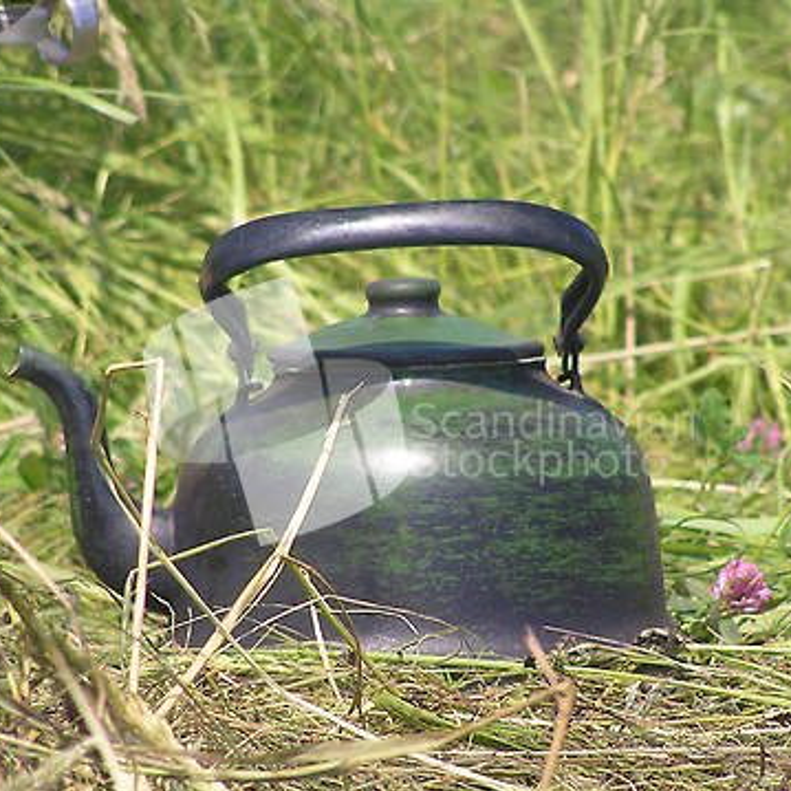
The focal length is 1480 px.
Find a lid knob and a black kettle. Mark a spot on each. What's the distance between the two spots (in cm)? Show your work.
Lid knob: pixel (404, 298), depth: about 69.3 cm
Black kettle: pixel (406, 466), depth: about 63.0 cm
Gap in the image plane: about 7.6 cm
Depth gap = 69.3 - 63.0 = 6.3 cm
Distance = sqrt(gap in the image plane^2 + depth gap^2) = sqrt(7.6^2 + 6.3^2) = 9.9 cm
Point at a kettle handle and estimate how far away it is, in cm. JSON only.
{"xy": [408, 232], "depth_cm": 61.7}
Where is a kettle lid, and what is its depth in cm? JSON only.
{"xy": [406, 333], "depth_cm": 67.2}
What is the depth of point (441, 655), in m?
0.623
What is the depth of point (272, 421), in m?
0.657
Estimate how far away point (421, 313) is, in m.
0.691
